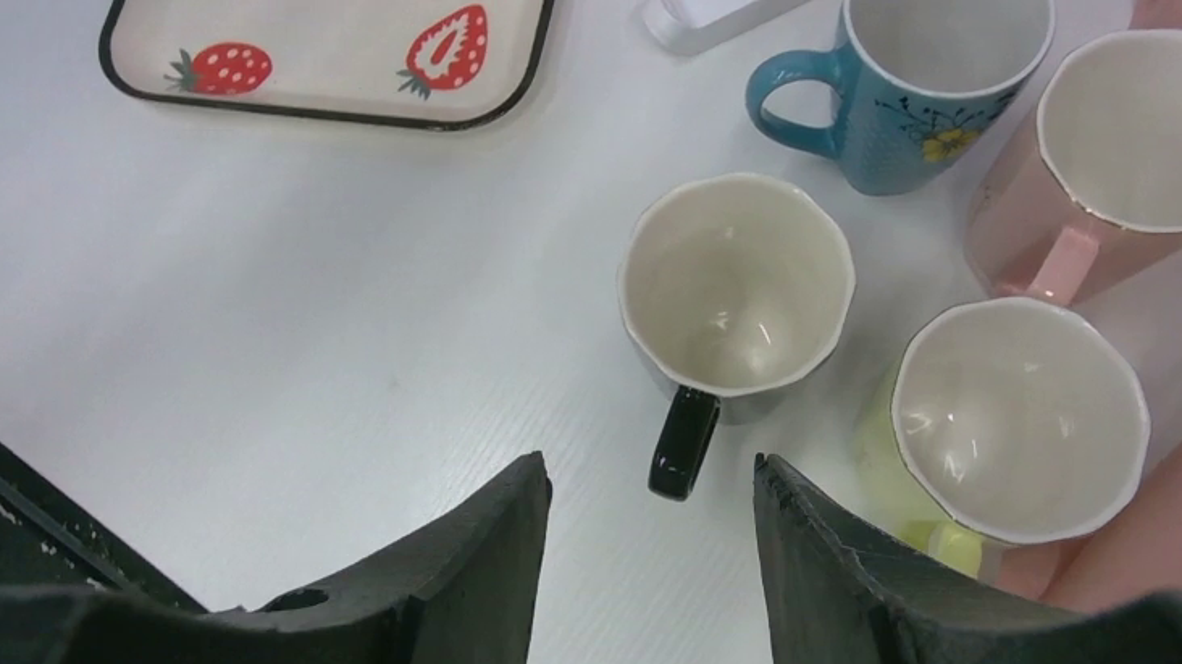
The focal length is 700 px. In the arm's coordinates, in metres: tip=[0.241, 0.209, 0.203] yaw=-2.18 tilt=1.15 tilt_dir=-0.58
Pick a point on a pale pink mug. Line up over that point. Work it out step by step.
Pale pink mug: at (1135, 162)
Going straight down, the gripper lands at: (680, 527)
Offset right in the picture ~ 0.179 m
Offset up in the picture ~ 0.130 m
Picture right, in the arm's axes = (cos(yaw), sin(yaw)) = (cos(-2.18), sin(-2.18)) = (-0.572, -0.820)
Picture up, in the arm's axes = (-sin(yaw), cos(yaw)) = (0.820, -0.572)
Move = offset right * picture right + offset up * picture up = 0.179 * (-0.572, -0.820) + 0.130 * (0.820, -0.572) = (0.004, -0.221) m
Target = tip + move = (0.241, 0.209) + (0.004, -0.221) = (0.245, -0.012) m
Length of the move = sqrt(0.004**2 + (-0.221)**2) = 0.221 m
Lined up before the move (within 0.02 m)? 0.221 >= 0.02, so no
